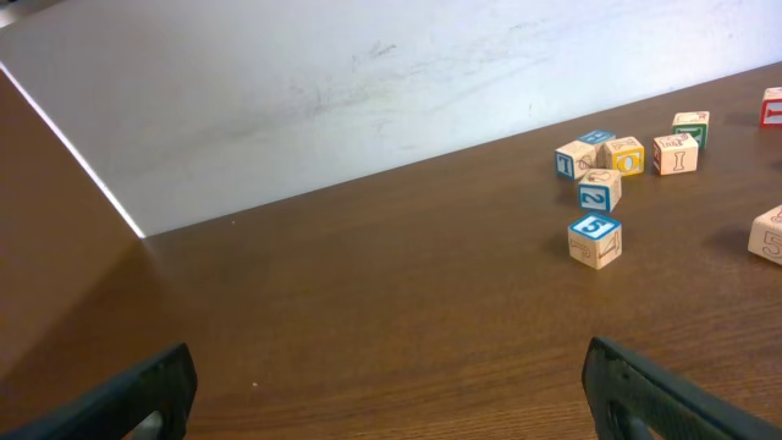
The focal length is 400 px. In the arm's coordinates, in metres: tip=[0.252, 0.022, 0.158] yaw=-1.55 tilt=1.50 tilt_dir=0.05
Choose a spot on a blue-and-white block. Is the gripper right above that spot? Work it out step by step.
Blue-and-white block: at (596, 240)
Going straight down, the gripper lands: below the picture
Error right in the picture: about 0.126 m
Error up in the picture: about 0.198 m
Picture right, in the arm's axes = (cos(yaw), sin(yaw)) = (cos(-1.55), sin(-1.55)) = (0.021, -1.000)
Picture up, in the arm's axes = (-sin(yaw), cos(yaw)) = (1.000, 0.021)
Move = error right * picture right + error up * picture up = 0.126 * (0.021, -1.000) + 0.198 * (1.000, 0.021) = (0.201, -0.122) m
Target = tip + move = (0.252, 0.022) + (0.201, -0.122) = (0.453, -0.100) m
Distance to move = sqrt(0.201^2 + (-0.122)^2) = 0.235 m
Lined up (within 0.02 m)? 0.235 >= 0.02, so no
